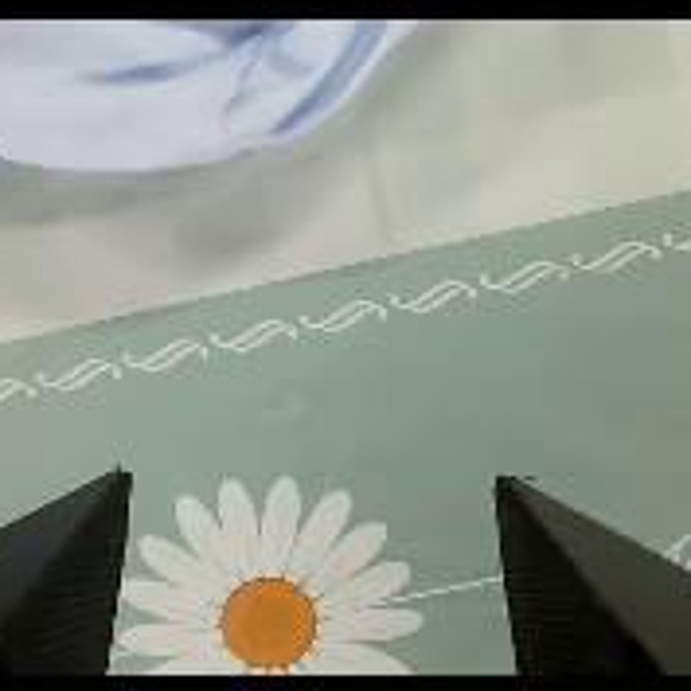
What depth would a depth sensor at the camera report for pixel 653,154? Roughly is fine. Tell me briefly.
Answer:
The camera is 35 centimeters from pixel 653,154.
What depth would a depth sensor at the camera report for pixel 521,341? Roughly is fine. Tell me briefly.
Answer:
The camera is 36 centimeters from pixel 521,341.
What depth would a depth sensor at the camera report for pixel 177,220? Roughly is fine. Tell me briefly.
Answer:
The camera is 35 centimeters from pixel 177,220.
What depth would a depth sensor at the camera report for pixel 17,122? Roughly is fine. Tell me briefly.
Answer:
The camera is 31 centimeters from pixel 17,122.
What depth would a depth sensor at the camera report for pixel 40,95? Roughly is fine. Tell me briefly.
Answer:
The camera is 31 centimeters from pixel 40,95.
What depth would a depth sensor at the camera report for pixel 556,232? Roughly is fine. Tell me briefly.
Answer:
The camera is 36 centimeters from pixel 556,232.
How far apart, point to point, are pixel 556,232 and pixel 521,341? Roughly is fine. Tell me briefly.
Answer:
It's about 4 centimeters.
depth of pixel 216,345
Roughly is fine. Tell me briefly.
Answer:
About 36 centimeters from the camera.
